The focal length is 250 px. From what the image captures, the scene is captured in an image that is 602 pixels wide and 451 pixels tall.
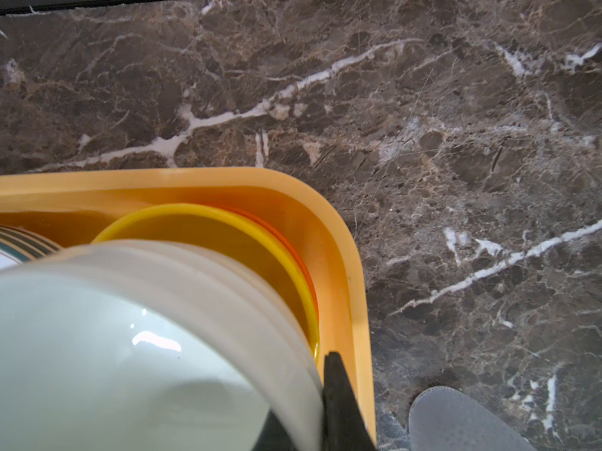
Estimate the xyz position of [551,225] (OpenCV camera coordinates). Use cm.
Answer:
(18.4, 0.0, 17.5)

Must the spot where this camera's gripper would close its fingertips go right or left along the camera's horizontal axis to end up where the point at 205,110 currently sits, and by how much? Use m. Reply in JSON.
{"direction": "left", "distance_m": 0.072}

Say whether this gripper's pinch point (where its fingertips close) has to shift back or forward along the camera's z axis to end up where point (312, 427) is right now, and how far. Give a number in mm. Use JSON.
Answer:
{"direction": "back", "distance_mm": 30}

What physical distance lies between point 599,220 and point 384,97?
0.180 meters

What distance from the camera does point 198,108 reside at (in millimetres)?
184

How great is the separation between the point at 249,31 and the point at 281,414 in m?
0.211

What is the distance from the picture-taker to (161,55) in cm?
18.4

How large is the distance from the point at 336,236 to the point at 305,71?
128mm

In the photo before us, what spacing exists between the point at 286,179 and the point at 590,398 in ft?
0.900

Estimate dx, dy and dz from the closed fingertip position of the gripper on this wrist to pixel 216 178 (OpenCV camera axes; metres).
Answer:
(-0.040, -0.069, 0.016)

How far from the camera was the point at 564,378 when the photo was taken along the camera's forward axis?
179 mm

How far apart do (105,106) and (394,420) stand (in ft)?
0.987

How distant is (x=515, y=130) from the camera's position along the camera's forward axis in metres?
0.173

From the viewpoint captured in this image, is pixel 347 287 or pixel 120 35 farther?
pixel 120 35

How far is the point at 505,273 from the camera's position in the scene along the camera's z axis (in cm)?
17.8

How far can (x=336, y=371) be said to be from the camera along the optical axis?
0.269ft

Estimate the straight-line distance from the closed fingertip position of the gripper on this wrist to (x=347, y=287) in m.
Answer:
0.033

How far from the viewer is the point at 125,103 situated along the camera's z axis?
0.611 ft

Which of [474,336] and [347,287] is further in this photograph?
[474,336]

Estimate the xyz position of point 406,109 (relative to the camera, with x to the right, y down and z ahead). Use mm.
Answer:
(76, -78, 176)

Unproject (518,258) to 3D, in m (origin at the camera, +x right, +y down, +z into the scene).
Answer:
(0.161, 0.023, 0.177)

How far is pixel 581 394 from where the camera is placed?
179 millimetres

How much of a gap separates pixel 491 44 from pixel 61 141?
1.031 feet

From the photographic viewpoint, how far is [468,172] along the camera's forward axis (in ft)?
0.578
